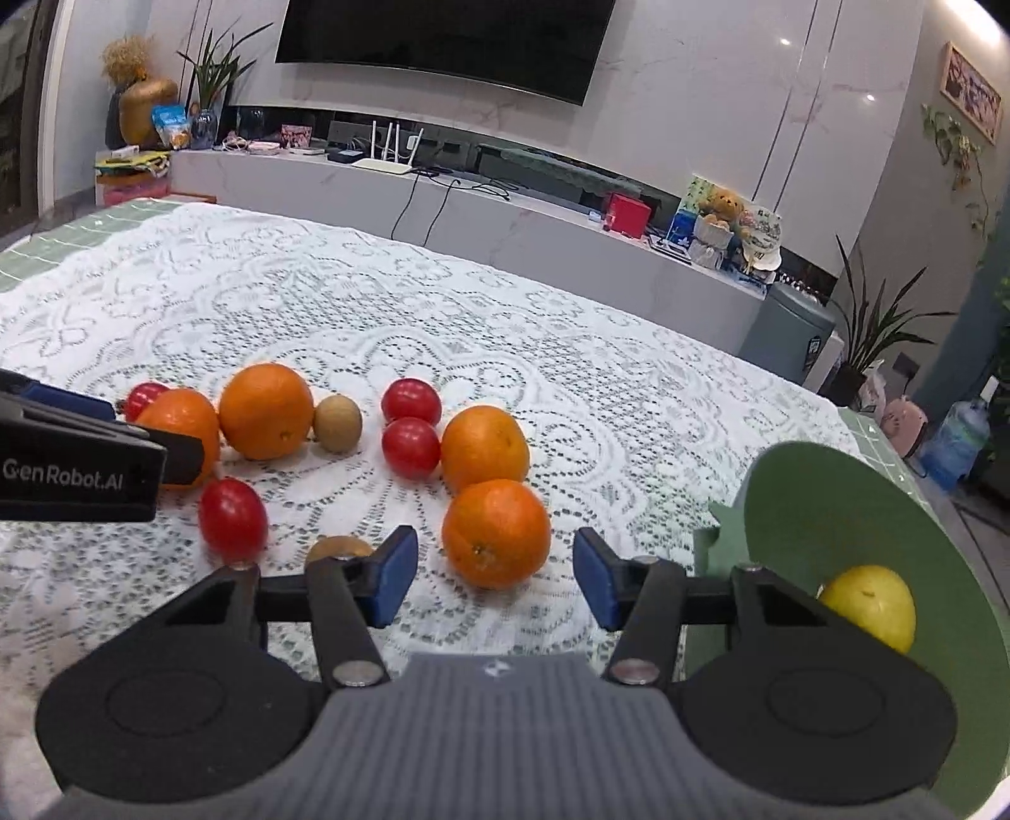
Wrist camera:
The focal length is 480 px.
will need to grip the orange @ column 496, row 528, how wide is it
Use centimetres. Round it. Around 4 centimetres
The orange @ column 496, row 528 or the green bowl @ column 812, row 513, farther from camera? The green bowl
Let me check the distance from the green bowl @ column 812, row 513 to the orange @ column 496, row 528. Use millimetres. Around 168 millimetres
